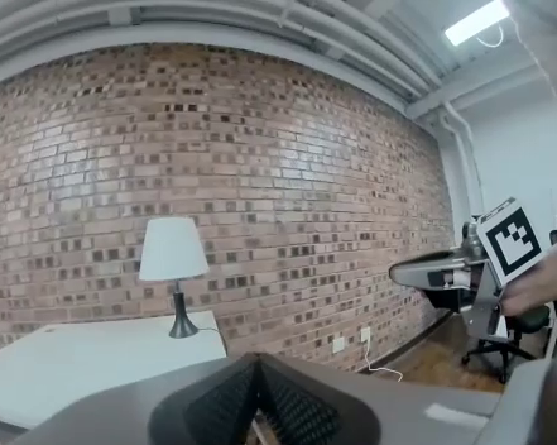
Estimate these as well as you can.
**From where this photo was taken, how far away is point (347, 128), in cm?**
137.5 cm.

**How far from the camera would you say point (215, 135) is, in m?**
0.923 m.

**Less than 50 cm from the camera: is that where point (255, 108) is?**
Nope.

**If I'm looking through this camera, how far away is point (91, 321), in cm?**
51.9 cm.

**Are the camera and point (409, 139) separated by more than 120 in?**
Nope.

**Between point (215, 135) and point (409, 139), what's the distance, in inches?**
78.2 in.

